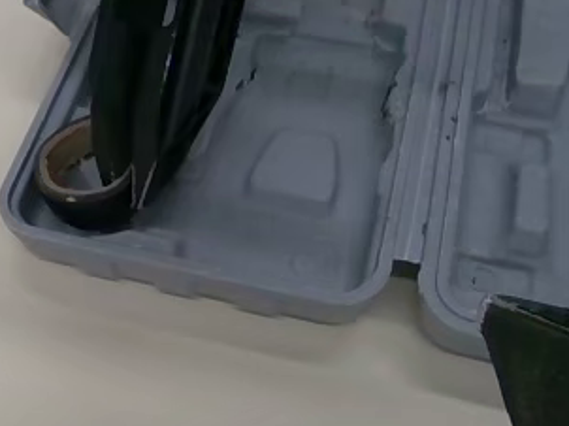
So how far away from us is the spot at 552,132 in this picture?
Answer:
25.7 centimeters.
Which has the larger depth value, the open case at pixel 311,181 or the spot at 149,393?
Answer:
The open case at pixel 311,181.
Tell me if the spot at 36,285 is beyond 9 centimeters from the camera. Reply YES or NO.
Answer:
YES.
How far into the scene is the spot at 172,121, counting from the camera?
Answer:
20.4 centimeters.
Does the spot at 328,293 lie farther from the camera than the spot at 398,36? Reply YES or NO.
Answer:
NO.
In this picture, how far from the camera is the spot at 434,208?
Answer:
22.9 centimeters.
